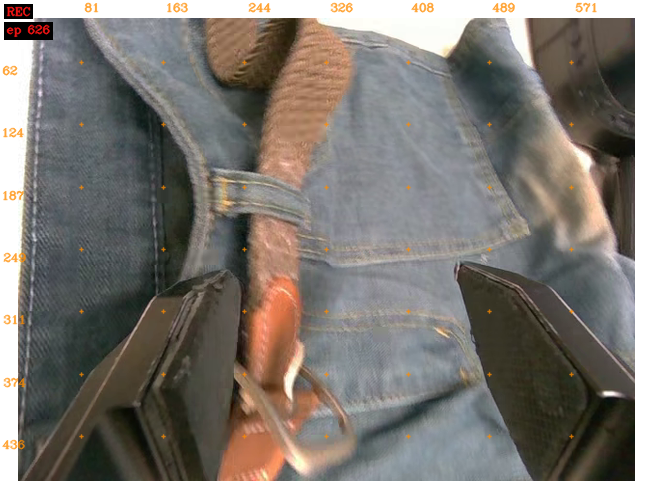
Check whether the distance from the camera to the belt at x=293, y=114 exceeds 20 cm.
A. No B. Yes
A
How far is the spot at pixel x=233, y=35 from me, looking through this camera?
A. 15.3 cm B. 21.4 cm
A
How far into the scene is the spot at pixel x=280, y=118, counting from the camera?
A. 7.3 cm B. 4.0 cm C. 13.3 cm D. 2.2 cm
C
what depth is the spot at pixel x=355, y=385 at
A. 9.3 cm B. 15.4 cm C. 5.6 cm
B
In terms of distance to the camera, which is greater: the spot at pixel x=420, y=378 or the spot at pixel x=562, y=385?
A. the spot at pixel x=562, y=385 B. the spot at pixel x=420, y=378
B
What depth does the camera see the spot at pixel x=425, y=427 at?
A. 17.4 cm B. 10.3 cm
A
